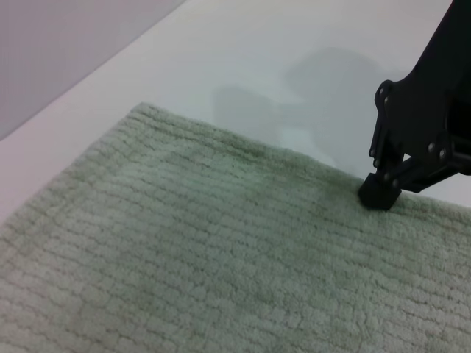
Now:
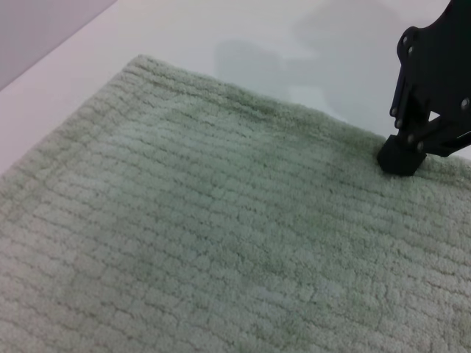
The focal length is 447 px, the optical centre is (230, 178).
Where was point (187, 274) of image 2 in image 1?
[185, 303]
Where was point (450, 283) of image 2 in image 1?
[422, 311]
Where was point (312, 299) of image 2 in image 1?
[299, 326]
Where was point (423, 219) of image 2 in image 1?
[398, 253]
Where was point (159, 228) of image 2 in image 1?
[159, 261]
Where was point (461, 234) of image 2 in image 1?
[432, 267]
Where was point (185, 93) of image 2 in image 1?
[183, 137]
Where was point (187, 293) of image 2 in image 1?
[185, 320]
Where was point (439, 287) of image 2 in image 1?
[413, 315]
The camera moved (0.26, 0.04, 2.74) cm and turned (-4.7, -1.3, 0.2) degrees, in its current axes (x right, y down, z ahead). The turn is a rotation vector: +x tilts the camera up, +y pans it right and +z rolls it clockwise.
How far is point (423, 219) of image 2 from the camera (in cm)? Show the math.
Same point in image 1: (398, 253)
Lens distortion: small
Corrected for the turn = (398, 253) rotated by (4.7, 1.3, -0.2) degrees = (408, 216)
Parallax in x = 408 - 423 = -15 px
Pixels from centre = 408 - 230 = 178 px
Depth = (focal length · move right - pixels from centre · move ahead) / parallax = (447 · 0.26 - 178 · 2.74) / (-15) = (116.22 - 487.72) / (-15) = -371.5 / (-15) = 24.8 cm
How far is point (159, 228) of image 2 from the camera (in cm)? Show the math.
Same point in image 1: (159, 261)
Lens distortion: small
Corrected for the turn = (159, 261) rotated by (4.7, 1.3, -0.2) degrees = (170, 224)
Parallax in x = 170 - 159 = 11 px
Pixels from centre = 170 - 230 = -60 px
Depth = (focal length · move right - pixels from centre · move ahead) / parallax = (447 · 0.26 - (-60) · 2.74) / 11 = (116.22 - (-164.4)) / 11 = 280.62 / 11 = 25.5 cm
